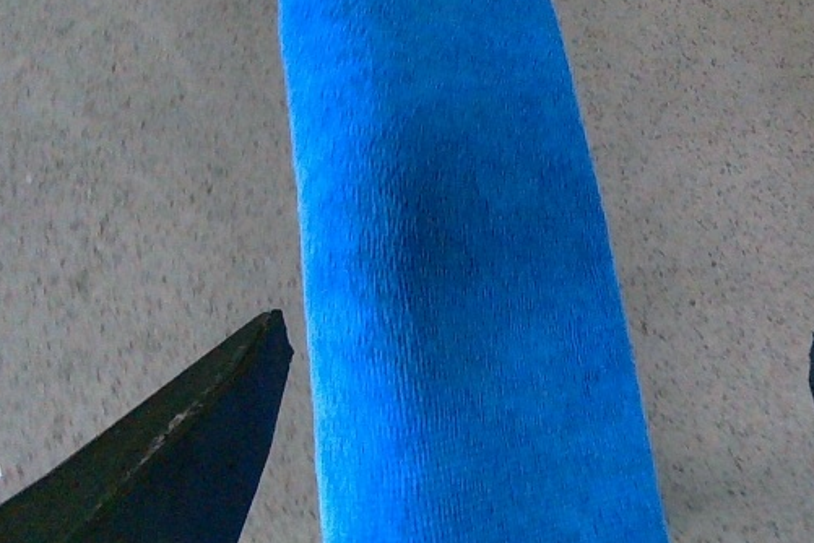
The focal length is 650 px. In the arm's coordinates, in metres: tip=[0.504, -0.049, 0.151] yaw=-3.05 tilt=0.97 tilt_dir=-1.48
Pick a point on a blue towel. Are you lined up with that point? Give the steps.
Blue towel: pixel (439, 212)
Spot straight below the gripper: (505, 420)
Error right in the image ~ -0.022 m
Error up in the image ~ 0.057 m
Image right, in the arm's axes = (cos(yaw), sin(yaw)) = (cos(-3.05), sin(-3.05)) = (-0.996, -0.091)
Image up, in the arm's axes = (-sin(yaw), cos(yaw)) = (0.091, -0.996)
Move = error right * image right + error up * image up = -0.022 * (-0.996, -0.091) + 0.057 * (0.091, -0.996) = (0.027, -0.055) m
New position = tip + move = (0.504, -0.049) + (0.027, -0.055) = (0.531, -0.104) m
Distance to move = sqrt(0.027**2 + (-0.055)**2) = 0.061 m
Lined up (within 0.02 m)? 0.061 >= 0.02, so no
